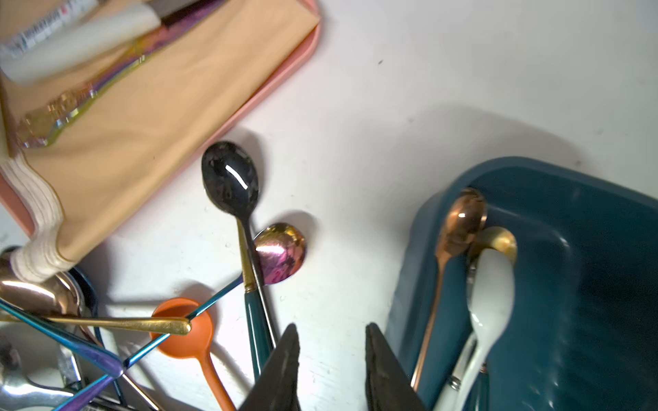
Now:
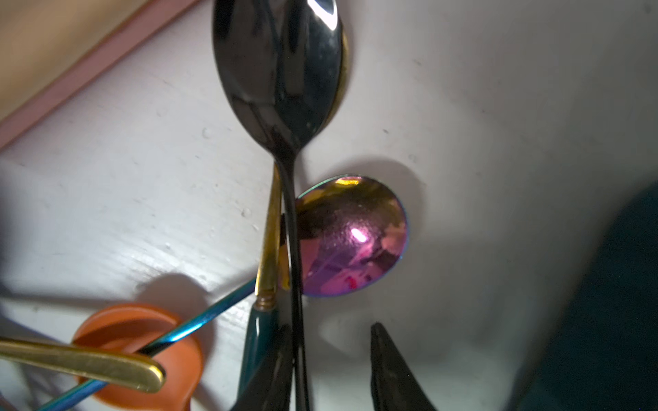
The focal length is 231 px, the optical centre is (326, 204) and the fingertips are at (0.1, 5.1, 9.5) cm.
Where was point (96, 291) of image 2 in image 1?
[155, 296]
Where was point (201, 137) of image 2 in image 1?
[204, 211]
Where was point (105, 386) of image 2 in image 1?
[163, 343]
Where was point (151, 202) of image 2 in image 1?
[181, 246]
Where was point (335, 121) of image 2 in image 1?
[267, 196]
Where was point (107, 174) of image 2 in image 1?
[161, 235]
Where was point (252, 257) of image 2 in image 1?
[232, 267]
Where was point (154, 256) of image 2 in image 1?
[183, 273]
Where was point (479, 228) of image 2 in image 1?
[348, 236]
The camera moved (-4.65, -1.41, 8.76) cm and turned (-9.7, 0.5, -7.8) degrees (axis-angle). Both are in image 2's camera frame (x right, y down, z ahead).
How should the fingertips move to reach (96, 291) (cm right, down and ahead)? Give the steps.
Match in image 1: (155, 296)
Lens distortion: small, but non-square pixels can throw off triangulation
Depth ~ 8.4 cm
Right of the camera ~ -8.4 cm
Down from the camera ~ 3.0 cm
Offset = (right, down, depth) - fingertips = (-8.4, 3.0, 8.4) - (0.1, 5.1, 9.5) = (-8.5, -2.1, -1.1) cm
Is that point where the fingertips would close? no
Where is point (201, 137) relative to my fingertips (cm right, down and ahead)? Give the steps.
Match in image 1: (204, 211)
Lens distortion: small, but non-square pixels can throw off triangulation
Depth ~ 8.0 cm
Right of the camera = (x - centre x) * depth / focal length = (201 - 326) * 8.0 / 231 = -4.3 cm
Down from the camera = (y - centre y) * depth / focal length = (137 - 204) * 8.0 / 231 = -2.3 cm
Offset = (right, down, depth) - fingertips = (-4.3, -2.3, 8.0) - (0.1, 5.1, 9.5) = (-4.4, -7.4, -1.5) cm
Is that point where the fingertips would close? no
